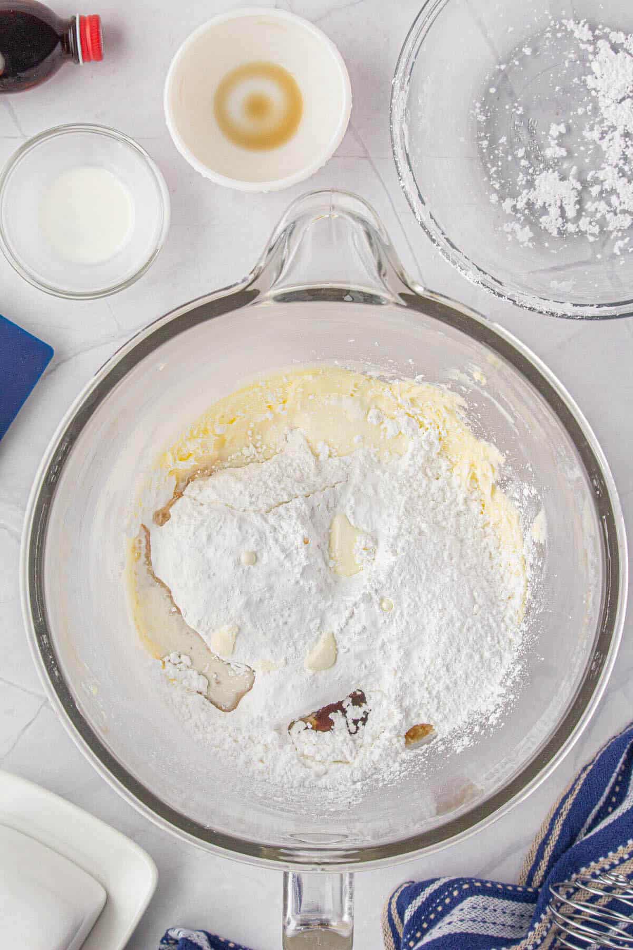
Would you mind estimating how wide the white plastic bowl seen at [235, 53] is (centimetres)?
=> 8.4cm.
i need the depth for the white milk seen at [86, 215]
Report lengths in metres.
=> 0.528m.
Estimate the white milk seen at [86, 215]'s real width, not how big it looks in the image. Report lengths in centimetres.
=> 4.4cm.
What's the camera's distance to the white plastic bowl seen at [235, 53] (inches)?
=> 20.3in.
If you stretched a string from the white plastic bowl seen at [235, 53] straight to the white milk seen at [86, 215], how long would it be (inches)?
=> 4.0in.
